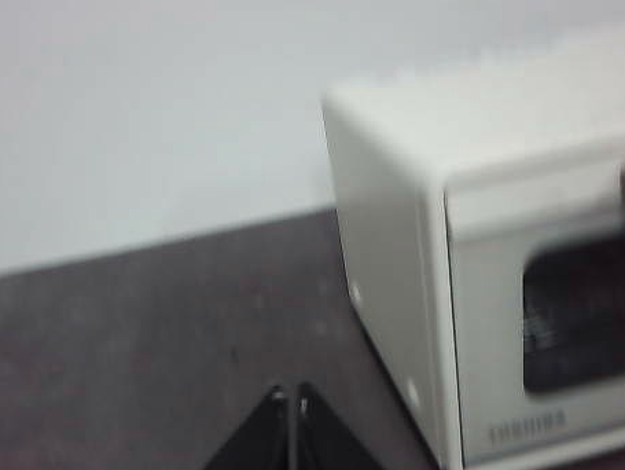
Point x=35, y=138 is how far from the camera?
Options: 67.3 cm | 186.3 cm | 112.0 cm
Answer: 67.3 cm
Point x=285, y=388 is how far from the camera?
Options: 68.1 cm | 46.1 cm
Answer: 46.1 cm
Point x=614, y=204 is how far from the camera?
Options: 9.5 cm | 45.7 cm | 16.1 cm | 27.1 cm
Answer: 27.1 cm
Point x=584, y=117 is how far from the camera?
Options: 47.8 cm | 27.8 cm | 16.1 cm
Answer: 27.8 cm
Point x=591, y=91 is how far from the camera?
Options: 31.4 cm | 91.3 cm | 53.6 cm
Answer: 31.4 cm
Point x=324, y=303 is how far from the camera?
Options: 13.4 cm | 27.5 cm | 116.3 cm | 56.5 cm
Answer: 56.5 cm
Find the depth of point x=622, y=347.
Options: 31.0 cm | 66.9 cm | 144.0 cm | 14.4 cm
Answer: 31.0 cm
